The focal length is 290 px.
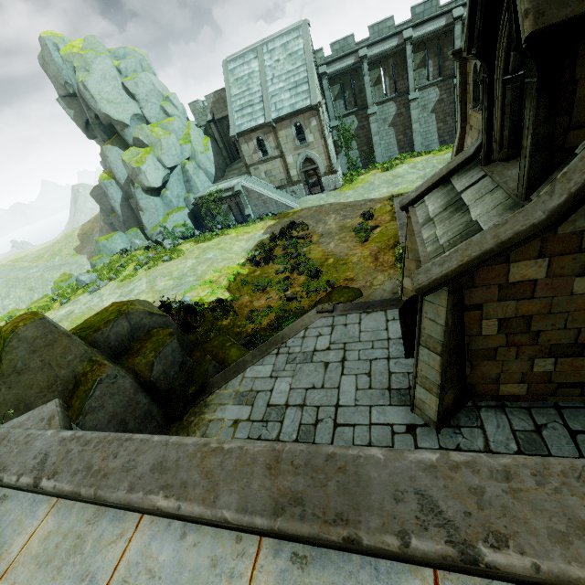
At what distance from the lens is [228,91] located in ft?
91.6

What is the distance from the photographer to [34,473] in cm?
343

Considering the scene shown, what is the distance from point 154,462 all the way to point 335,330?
8.71 meters

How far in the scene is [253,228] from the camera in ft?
90.3

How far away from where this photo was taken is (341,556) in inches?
84.0

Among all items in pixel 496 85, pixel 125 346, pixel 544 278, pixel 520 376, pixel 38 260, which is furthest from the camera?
pixel 38 260

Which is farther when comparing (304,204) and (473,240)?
(304,204)

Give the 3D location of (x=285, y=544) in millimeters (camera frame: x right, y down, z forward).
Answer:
(-54, 1979, 2299)

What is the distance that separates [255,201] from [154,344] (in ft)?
69.5

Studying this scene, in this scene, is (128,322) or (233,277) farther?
(233,277)

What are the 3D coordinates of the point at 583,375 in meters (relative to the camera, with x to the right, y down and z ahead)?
(6.16, 1.75, 6.19)

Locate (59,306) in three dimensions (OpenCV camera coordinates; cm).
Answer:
(-1886, 115, 2372)

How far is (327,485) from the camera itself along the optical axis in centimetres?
232

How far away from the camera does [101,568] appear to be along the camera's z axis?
2.60 meters

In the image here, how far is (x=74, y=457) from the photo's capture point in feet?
11.3

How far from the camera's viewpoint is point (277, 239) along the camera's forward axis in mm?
22953

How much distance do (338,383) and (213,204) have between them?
25735 mm

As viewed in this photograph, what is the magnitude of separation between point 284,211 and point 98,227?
52.0 meters

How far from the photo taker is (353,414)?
26.9ft

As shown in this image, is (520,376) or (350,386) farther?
(350,386)

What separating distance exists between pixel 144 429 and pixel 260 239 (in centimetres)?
1788

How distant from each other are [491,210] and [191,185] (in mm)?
31389

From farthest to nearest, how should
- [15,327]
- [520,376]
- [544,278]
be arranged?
[15,327]
[520,376]
[544,278]
